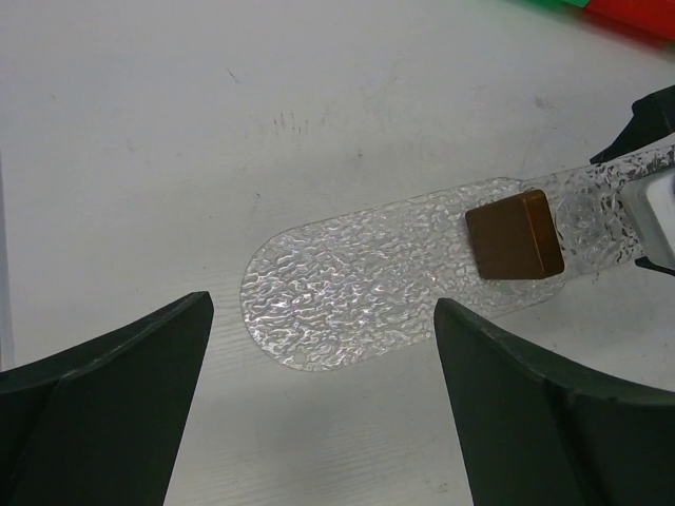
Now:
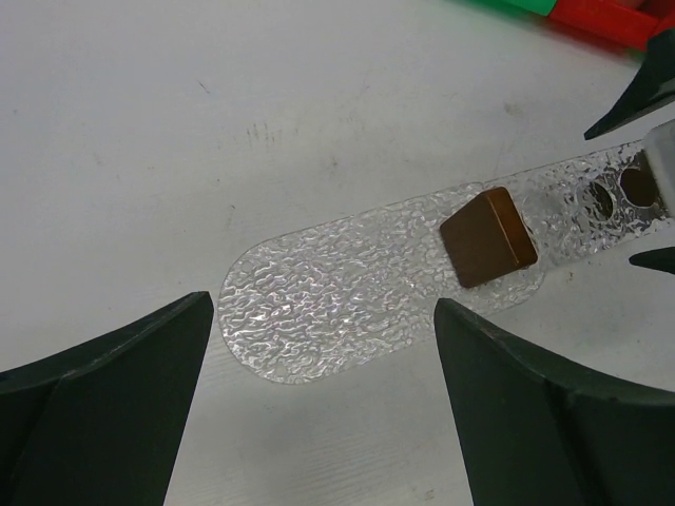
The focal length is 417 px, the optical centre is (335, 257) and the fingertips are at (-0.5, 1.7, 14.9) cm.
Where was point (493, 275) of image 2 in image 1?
[515, 273]
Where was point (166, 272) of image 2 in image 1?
[191, 257]
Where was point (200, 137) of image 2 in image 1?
[228, 126]
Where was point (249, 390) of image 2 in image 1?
[268, 376]
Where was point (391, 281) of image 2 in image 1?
[413, 274]
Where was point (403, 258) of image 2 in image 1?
[425, 252]
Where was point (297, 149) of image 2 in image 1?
[323, 139]
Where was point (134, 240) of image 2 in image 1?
[162, 225]
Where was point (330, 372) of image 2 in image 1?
[348, 361]
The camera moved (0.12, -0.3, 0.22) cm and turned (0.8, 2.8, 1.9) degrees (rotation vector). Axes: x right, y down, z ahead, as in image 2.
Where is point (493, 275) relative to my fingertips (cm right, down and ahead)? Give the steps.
Same point in image 1: (515, 273)
Lens distortion: small
With the camera's turn undone = (515, 273) rotated by (-0.8, -2.8, -1.9) degrees = (492, 273)
Shift in y = 273 - 275 = -2 px, too small to triangulate
Depth ~ 30.5 cm
Right of the camera = (x - centre x) * depth / focal length = (493 - 335) * 30.5 / 417 = 11.6 cm
Down from the camera = (y - centre y) * depth / focal length = (275 - 257) * 30.5 / 417 = 1.3 cm
Offset = (right, down, depth) - fingertips = (11.6, 1.3, 30.5) - (-0.5, 1.7, 14.9) = (12.1, -0.4, 15.6) cm
Between the fingers? no
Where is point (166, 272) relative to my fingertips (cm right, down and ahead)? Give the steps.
Same point in image 1: (191, 257)
Lens distortion: small
With the camera's turn undone = (191, 257) rotated by (-0.8, -2.8, -1.9) degrees = (168, 268)
Shift in y = 268 - 272 = -4 px, too small to triangulate
Depth ~ 31.7 cm
Right of the camera ~ -13.0 cm
Down from the camera ~ 1.1 cm
Offset = (right, down, depth) - fingertips = (-13.0, 1.1, 31.7) - (-0.5, 1.7, 14.9) = (-12.5, -0.6, 16.8) cm
Between the fingers? no
